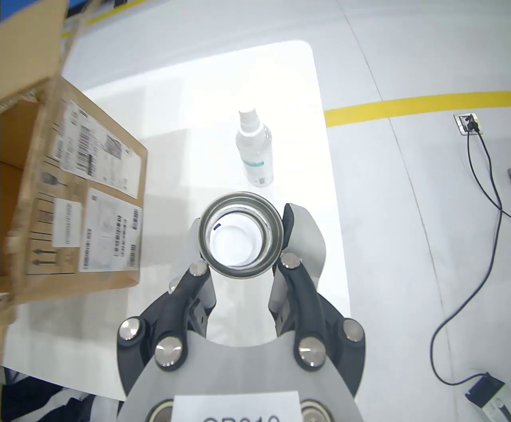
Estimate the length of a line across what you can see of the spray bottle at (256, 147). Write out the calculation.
Actual size ≈ 3.7 cm
Opposite edges: (237, 148), (271, 147)
Apparent size = √((271 − 237)² + (148 − 147)²) = 34 px
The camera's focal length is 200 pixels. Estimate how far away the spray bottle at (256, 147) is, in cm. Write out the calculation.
Depth = focal length × actual size ÷ apparent size = 200 × 3.7 ÷ 34 = 21.8 cm
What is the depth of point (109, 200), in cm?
25.3
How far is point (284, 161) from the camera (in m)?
0.291
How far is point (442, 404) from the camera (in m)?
0.592
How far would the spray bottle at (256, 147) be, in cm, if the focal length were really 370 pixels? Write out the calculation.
Depth = focal length × actual size ÷ apparent size = 370 × 3.7 ÷ 34 = 40.3 cm
